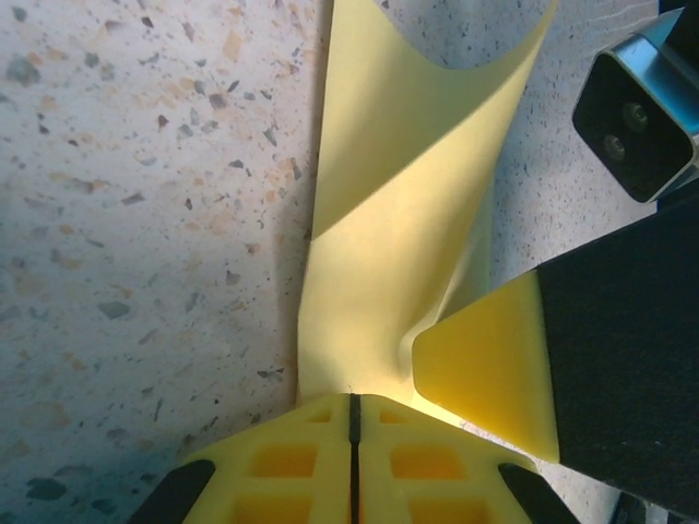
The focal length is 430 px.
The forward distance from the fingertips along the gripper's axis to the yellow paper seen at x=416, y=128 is 5.1 cm.
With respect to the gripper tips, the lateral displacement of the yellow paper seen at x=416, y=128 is 1.6 cm right.
